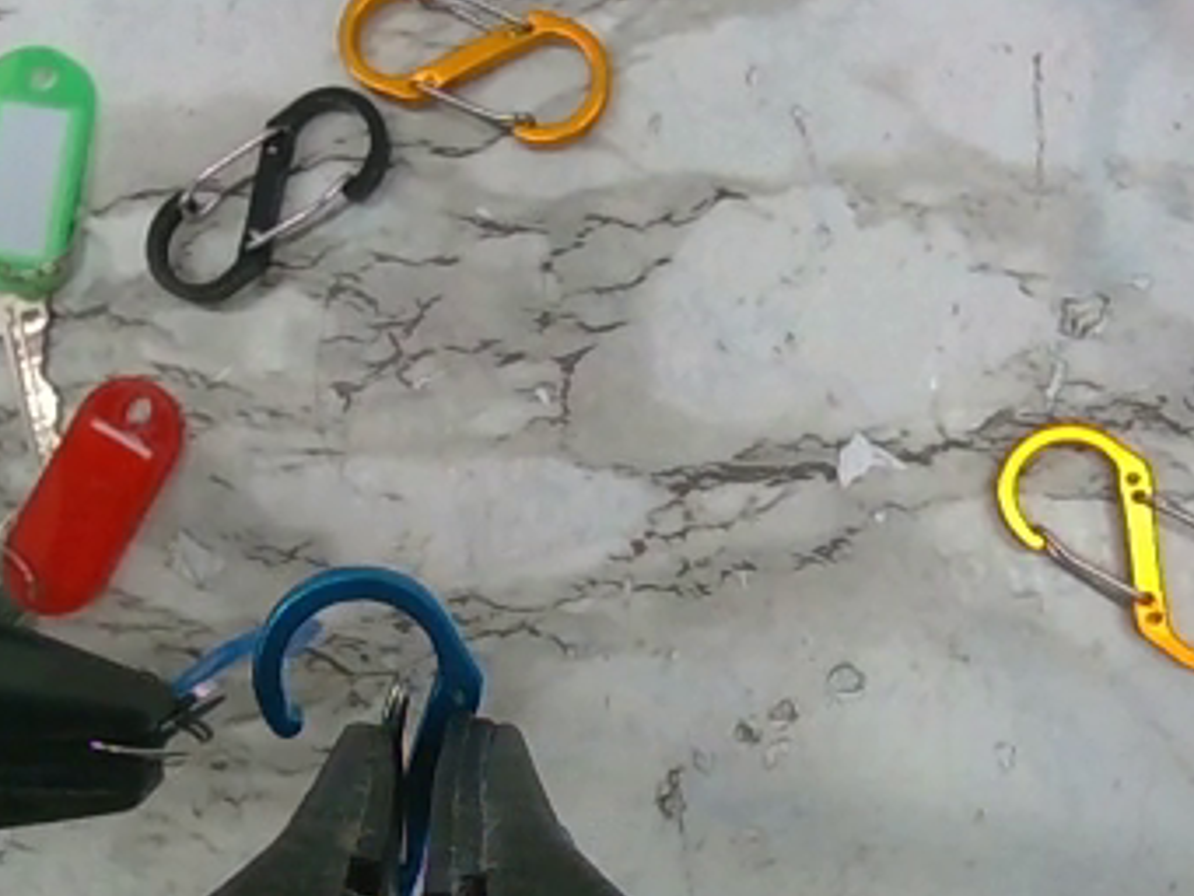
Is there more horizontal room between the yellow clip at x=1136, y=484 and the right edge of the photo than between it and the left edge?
No

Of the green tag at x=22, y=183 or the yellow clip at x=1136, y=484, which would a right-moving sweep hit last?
The yellow clip

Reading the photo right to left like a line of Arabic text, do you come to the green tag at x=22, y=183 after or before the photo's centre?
After

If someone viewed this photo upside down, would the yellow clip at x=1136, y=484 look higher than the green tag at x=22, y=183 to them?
Yes

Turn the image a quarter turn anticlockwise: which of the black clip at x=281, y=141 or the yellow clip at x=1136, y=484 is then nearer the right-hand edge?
The yellow clip

